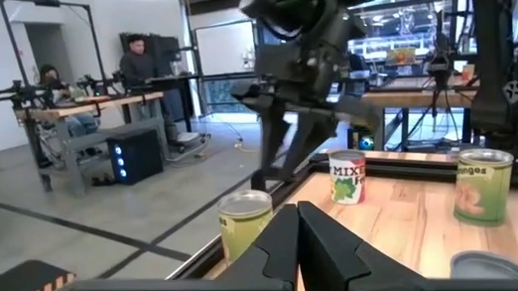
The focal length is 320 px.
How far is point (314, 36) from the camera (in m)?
0.360
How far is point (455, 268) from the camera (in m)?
0.308
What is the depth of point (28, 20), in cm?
445.9
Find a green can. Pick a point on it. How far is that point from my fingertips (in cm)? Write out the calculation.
Where the fingertips would meet: at (294, 216), depth: about 11.0 cm
Green can: at (483, 177), depth: about 45.0 cm
Ahead = object depth - fingertip depth = 45.0 - 11.0 = 34.0 cm
Right of the fingertips: about 29.9 cm
Down from the fingertips: about 0.5 cm
Distance = sqrt(ahead^2 + right^2 + down^2) = sqrt(34.0^2 + 29.9^2 + 0.5^2) = 45.3 cm
